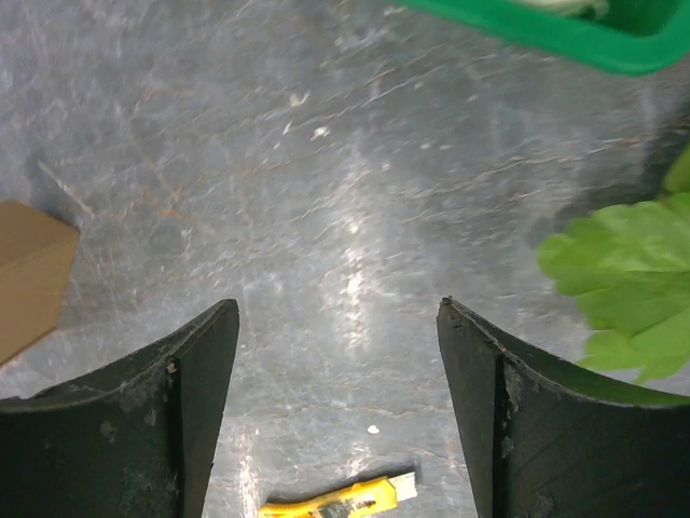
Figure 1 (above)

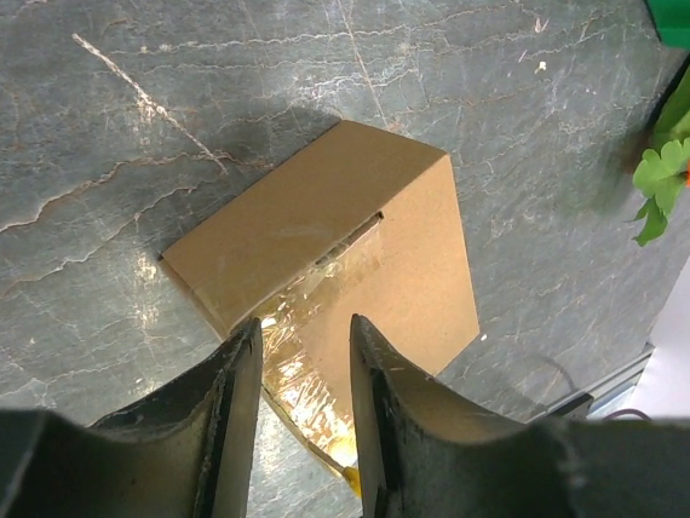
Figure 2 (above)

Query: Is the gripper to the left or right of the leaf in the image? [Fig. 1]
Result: left
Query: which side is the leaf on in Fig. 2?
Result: right
